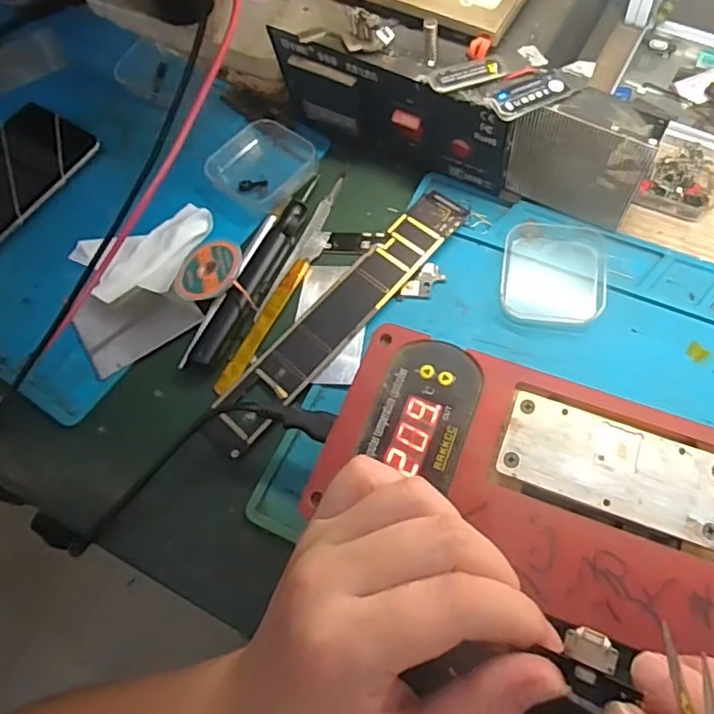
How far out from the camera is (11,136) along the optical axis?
0.437m

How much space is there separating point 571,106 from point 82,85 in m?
0.357

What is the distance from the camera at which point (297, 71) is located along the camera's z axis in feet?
1.188

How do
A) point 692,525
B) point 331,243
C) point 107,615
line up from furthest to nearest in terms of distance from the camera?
1. point 107,615
2. point 331,243
3. point 692,525

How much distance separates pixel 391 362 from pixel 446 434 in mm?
45

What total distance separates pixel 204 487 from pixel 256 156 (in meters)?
0.231

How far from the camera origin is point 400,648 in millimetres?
188

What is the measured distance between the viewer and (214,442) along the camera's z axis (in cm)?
33.6

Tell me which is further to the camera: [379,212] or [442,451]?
[379,212]

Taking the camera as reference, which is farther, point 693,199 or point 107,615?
point 107,615

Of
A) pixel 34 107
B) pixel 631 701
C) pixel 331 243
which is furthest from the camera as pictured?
pixel 34 107

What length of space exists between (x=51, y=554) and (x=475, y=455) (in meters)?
1.080

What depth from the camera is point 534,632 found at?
196 millimetres

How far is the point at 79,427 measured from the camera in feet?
1.199

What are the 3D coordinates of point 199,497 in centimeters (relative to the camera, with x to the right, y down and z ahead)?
(-8.1, 7.3, 33.9)

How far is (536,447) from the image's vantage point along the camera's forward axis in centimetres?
25.6

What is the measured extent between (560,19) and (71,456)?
15.12 inches

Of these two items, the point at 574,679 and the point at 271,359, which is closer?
the point at 574,679

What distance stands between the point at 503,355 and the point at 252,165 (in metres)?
0.228

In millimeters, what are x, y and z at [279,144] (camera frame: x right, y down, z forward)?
(-53, -159, 424)

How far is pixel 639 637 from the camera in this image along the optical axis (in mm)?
225

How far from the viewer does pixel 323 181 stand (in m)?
0.400

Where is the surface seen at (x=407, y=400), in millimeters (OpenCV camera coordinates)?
(27, 19, 280)
